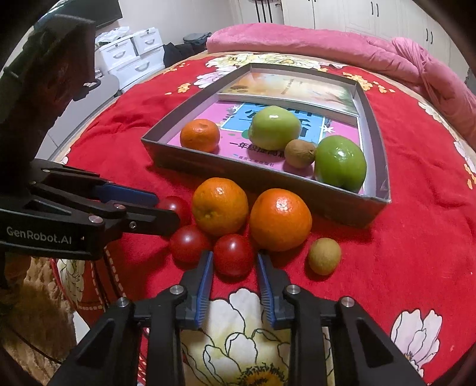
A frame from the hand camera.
If the wrist turned the camera toward the small brown fruit at (325, 255), would it be turning right or left?
[A] right
[B] left
[A] right
If the image is turned a quarter turn clockwise, does the small brown fruit at (325, 255) end up higher or lower than the orange at (220, 202)?
[A] lower
[B] higher
[A] lower
